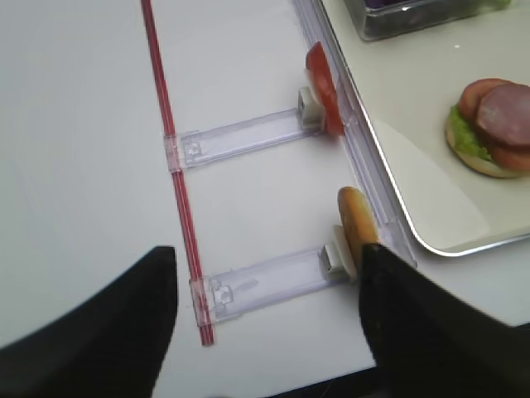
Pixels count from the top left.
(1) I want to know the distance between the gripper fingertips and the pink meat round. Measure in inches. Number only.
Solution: 12
